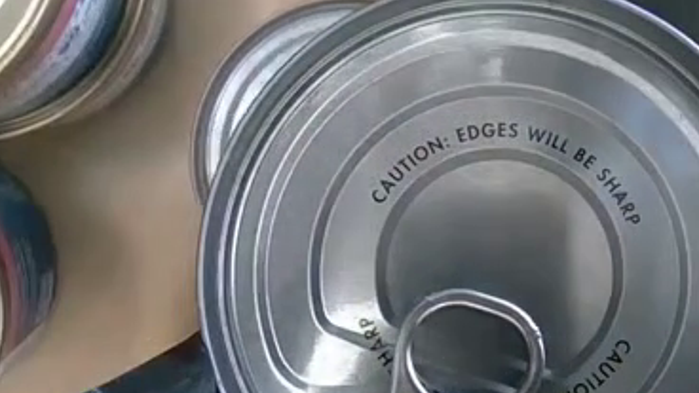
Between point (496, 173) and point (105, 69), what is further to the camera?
point (105, 69)

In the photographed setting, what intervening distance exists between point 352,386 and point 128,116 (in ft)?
0.482

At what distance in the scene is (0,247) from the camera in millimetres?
174

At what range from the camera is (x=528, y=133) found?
8.5cm

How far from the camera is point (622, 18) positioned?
7.7 centimetres

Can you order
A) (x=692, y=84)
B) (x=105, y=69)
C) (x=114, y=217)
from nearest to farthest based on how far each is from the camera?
(x=692, y=84), (x=105, y=69), (x=114, y=217)

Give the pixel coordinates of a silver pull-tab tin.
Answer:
(500, 262)

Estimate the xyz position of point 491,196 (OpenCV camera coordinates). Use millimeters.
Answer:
(20, 0, 87)

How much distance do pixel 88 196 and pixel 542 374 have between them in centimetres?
17.2

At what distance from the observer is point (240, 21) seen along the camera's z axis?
20.6 centimetres

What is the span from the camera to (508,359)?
0.083 meters

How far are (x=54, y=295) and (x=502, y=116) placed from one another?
0.177 meters

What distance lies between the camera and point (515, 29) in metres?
0.083

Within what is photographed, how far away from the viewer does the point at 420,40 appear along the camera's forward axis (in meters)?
0.087

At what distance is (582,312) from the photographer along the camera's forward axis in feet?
0.272

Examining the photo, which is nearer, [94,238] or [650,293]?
[650,293]

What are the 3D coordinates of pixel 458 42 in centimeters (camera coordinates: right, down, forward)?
(1.5, -2.1, 8.6)
